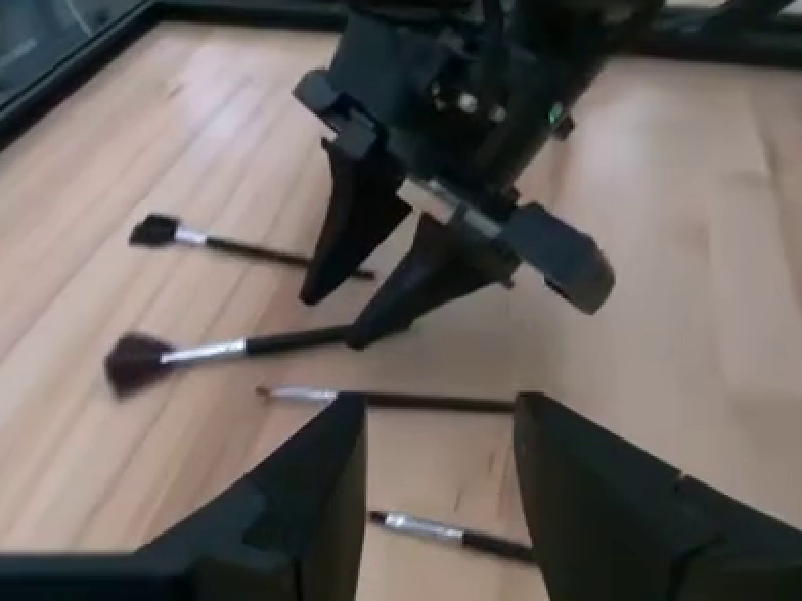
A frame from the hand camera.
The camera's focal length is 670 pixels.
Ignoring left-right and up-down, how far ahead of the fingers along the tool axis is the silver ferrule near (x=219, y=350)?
Something like 20.9 centimetres.
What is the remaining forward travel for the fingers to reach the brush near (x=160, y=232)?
Estimated 29.6 centimetres.
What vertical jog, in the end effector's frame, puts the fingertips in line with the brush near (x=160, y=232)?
For the arm to point straight at the brush near (x=160, y=232), its up/down shift in the gripper's frame is 3.5 centimetres down.
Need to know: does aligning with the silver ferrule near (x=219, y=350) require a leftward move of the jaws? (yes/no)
Yes.
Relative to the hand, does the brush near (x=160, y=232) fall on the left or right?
Going by the photo, left.
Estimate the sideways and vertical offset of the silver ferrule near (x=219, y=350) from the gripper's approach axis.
Move 9.4 centimetres to the left and 7.6 centimetres down.
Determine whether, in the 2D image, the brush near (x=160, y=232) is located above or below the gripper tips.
The brush near (x=160, y=232) appears above the gripper tips in the 2D image.
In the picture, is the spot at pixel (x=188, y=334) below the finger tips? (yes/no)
No.
